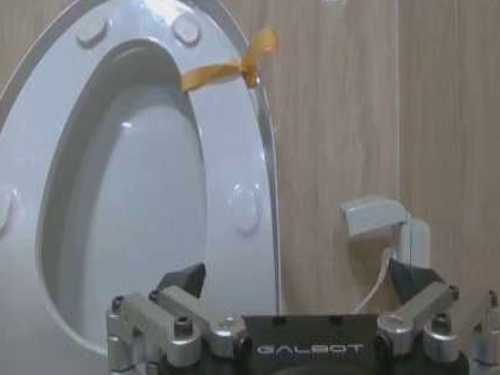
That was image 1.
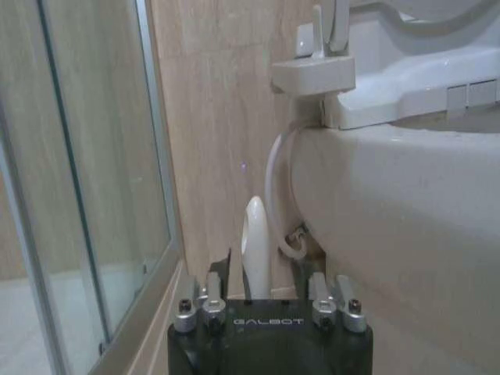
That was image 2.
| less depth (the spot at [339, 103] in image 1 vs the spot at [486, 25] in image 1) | the spot at [486, 25] in image 1 |
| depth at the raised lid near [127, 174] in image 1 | 562 mm |
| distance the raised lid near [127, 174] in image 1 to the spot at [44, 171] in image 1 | 105 mm |
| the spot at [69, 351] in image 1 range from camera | 465 mm |
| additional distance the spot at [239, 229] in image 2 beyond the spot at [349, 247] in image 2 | 407 mm |
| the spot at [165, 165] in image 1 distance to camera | 563 mm |
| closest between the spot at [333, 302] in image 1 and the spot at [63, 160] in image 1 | the spot at [63, 160] in image 1 |
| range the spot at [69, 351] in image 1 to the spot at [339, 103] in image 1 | 590 mm |
